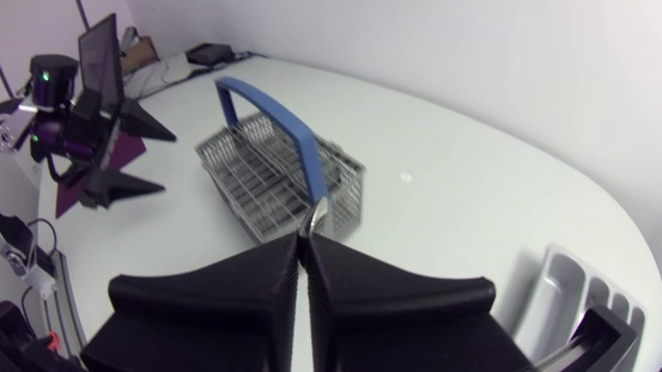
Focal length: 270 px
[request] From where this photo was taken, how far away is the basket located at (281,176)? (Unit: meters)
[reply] 0.323 meters
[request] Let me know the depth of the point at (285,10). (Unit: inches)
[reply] 28.7 inches
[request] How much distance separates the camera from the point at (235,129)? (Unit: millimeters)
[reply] 397 millimeters
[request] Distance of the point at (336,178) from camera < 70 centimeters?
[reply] yes
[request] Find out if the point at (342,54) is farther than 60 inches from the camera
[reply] no
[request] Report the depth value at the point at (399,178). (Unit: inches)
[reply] 18.4 inches
